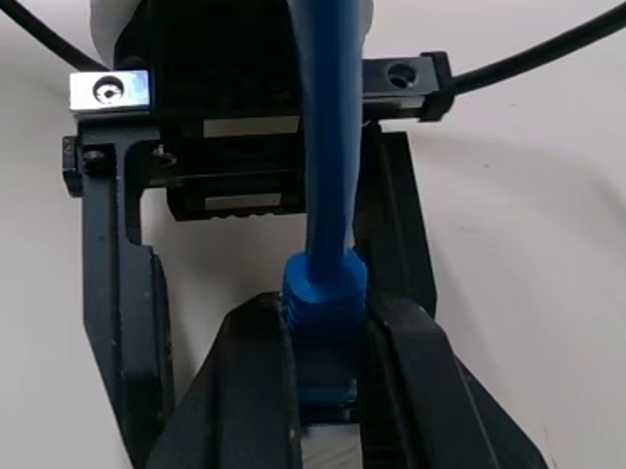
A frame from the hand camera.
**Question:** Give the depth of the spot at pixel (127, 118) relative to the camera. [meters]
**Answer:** 0.121 m or so.

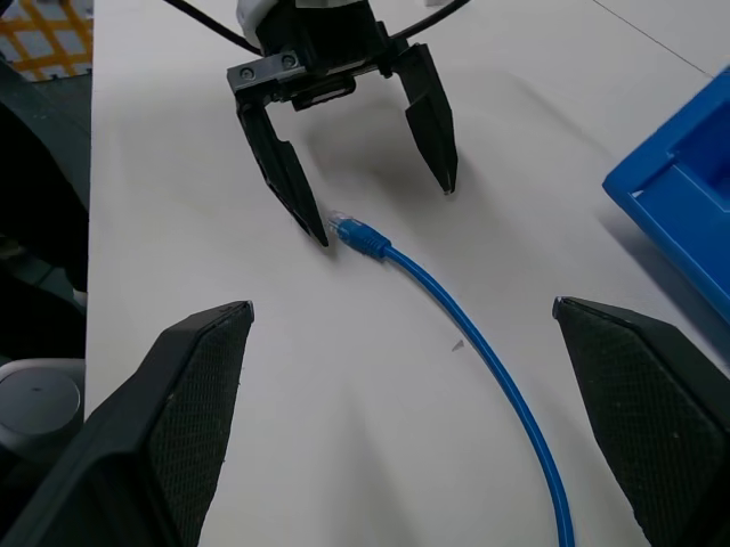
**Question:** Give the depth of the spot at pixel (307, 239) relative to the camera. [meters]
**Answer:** 0.238 m or so.

